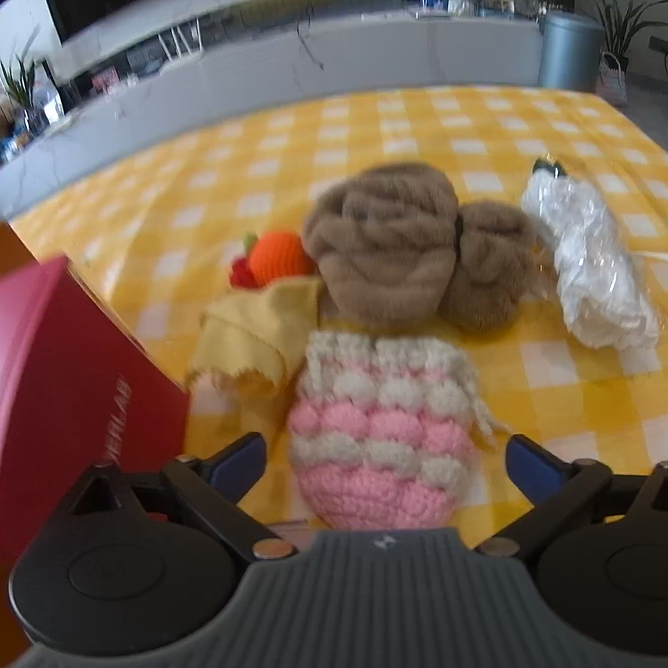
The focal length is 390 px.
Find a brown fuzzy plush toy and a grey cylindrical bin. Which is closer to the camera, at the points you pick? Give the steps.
Brown fuzzy plush toy: at (397, 251), depth ≈ 16.8 cm
Grey cylindrical bin: at (571, 66), depth ≈ 97.7 cm
Comparison: 16.8 < 97.7
Closer to the camera: brown fuzzy plush toy
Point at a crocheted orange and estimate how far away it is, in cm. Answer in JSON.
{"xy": [277, 256], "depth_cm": 18.9}
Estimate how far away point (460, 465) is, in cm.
13.5
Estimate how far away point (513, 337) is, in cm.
19.0
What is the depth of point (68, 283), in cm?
10.0
